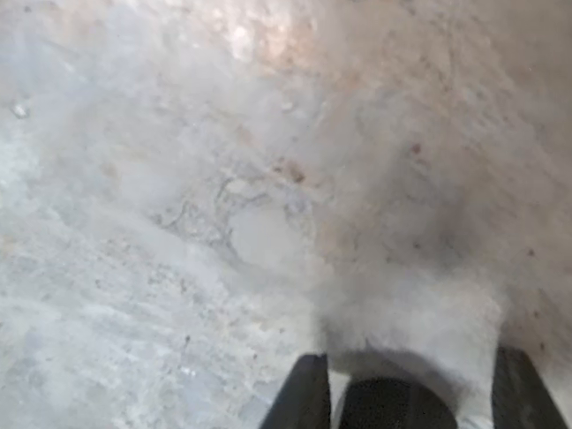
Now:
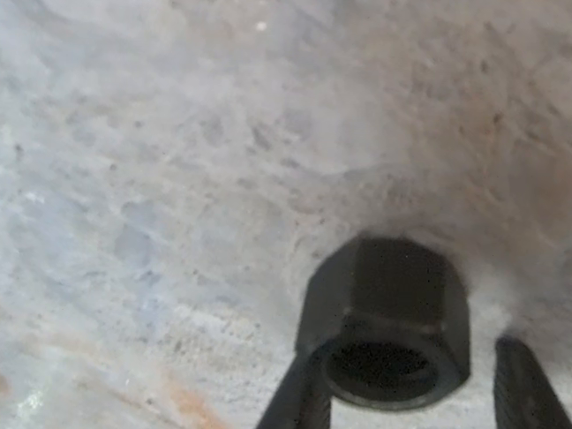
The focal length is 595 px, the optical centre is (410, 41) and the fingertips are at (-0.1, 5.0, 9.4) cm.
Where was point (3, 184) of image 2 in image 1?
[168, 361]
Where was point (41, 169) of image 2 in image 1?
[200, 353]
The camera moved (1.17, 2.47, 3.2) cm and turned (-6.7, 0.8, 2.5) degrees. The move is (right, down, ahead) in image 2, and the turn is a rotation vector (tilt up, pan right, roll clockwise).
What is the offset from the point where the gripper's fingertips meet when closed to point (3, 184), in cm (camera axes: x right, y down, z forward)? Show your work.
Same point in image 1: (168, 361)
Lens distortion: small
Without the rotation = (168, 361) rotated by (6.7, -0.8, -2.5) degrees = (184, 287)
Shift in x = 184 - 3 = 181 px
Pixels from centre = 184 - 410 = -226 px
Depth = (focal length * move right - pixels from centre * move ahead) / shift = (595 * 1.17 - (-226) * 3.2) / 181 = (696.15 - (-723.2)) / 181 = 1419.35 / 181 = 7.8 cm
Right of the camera ≈ -5.4 cm
Down from the camera ≈ 1.7 cm
From the fingertips = (right, down, depth) - fingertips = (-5.4, 1.7, 7.8) - (-0.1, 5.0, 9.4) = (-5.3, -3.3, -1.6) cm
Between the fingers? no
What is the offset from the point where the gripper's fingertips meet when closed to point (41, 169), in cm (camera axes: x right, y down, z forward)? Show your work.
Same point in image 1: (200, 353)
Lens distortion: small
Without the rotation = (200, 353) rotated by (6.7, -0.8, -2.5) degrees = (214, 279)
Shift in x = 214 - 41 = 173 px
Pixels from centre = 214 - 410 = -196 px
Depth = (focal length * move right - pixels from centre * move ahead) / shift = (595 * 1.17 - (-196) * 3.2) / 173 = (696.15 - (-627.2)) / 173 = 1323.35 / 173 = 7.6 cm
Right of the camera = (x - centre x) * depth / focal length = (41 - 410) * 7.6 / 595 = -4.7 cm
Down from the camera = (y - centre y) * depth / focal length = (169 - 41) * 7.6 / 595 = 1.6 cm
From the fingertips = (right, down, depth) - fingertips = (-4.7, 1.6, 7.6) - (-0.1, 5.0, 9.4) = (-4.6, -3.4, -1.8) cm
Between the fingers? no
